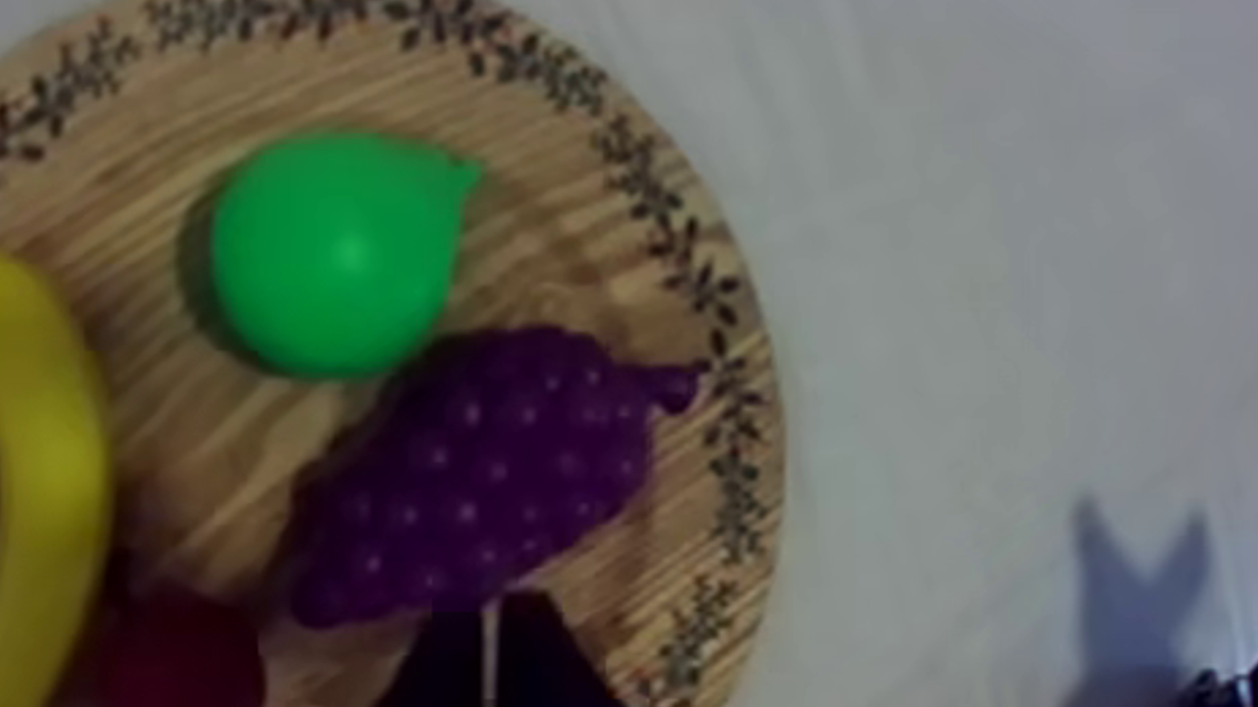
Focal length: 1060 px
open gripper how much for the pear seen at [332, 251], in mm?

The physical width of the pear seen at [332, 251] comes out to 69 mm.

